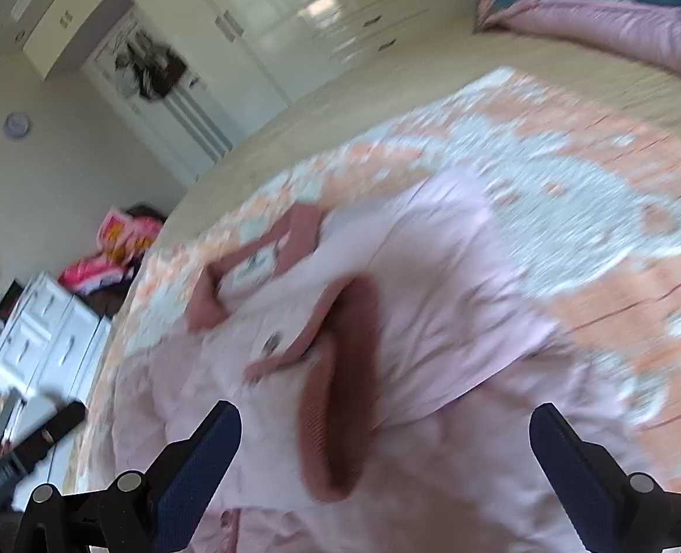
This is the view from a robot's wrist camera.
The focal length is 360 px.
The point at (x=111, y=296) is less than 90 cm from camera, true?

No

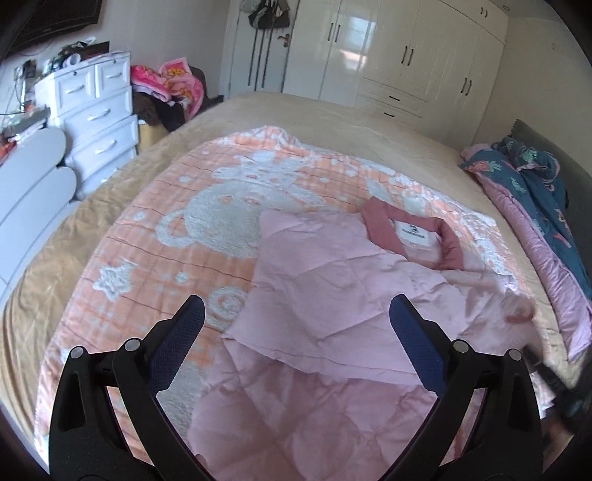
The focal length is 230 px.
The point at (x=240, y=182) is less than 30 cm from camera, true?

No

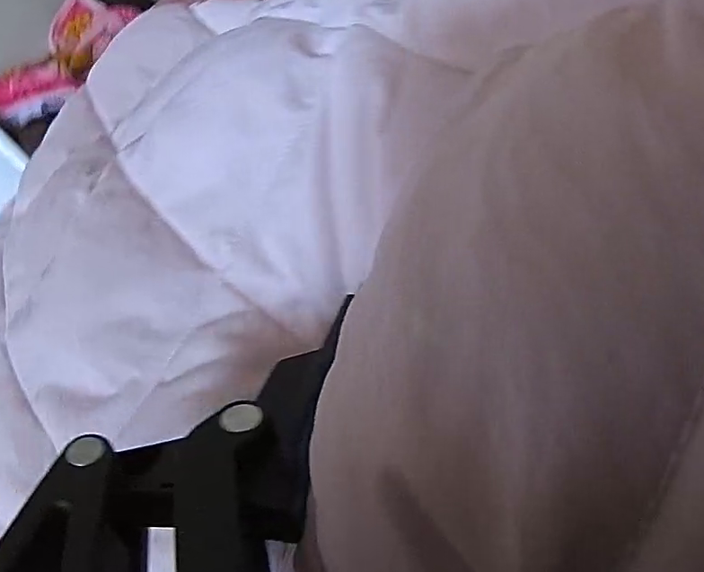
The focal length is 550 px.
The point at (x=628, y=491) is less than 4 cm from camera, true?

No

